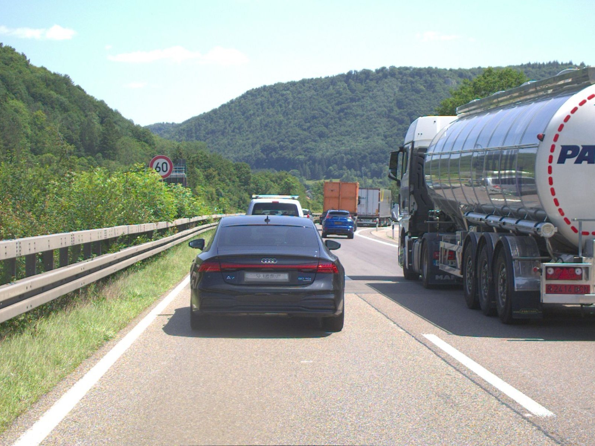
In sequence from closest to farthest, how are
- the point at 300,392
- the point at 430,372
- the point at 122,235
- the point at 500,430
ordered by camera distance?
the point at 500,430 < the point at 300,392 < the point at 430,372 < the point at 122,235

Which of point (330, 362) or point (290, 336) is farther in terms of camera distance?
point (290, 336)

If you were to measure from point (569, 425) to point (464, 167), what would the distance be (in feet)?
44.2

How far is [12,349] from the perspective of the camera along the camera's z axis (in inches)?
446

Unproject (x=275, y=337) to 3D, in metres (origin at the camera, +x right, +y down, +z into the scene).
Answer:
(-0.26, 1.32, 14.73)

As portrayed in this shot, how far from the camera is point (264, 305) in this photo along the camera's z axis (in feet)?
47.0

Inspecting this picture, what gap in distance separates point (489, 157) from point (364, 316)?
383cm

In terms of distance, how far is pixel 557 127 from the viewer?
1553cm

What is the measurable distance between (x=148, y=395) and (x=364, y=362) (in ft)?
9.69

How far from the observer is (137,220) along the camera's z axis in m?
27.7

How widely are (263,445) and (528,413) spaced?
7.72ft

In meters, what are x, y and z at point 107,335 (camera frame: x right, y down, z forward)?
(-2.10, 1.23, 14.04)

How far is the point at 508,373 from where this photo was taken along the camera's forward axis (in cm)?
1170

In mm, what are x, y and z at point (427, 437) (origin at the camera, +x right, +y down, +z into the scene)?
(865, 1424, 8530)

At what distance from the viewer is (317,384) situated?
1082cm

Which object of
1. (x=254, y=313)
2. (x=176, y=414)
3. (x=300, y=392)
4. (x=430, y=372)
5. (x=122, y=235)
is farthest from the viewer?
(x=122, y=235)

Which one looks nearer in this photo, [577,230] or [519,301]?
[577,230]

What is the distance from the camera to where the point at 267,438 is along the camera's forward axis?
8463mm

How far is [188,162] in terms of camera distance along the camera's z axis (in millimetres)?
39487

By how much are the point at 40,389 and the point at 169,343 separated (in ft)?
12.7

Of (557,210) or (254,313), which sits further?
(557,210)

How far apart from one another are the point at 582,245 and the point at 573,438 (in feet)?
26.0

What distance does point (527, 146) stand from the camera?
55.8ft
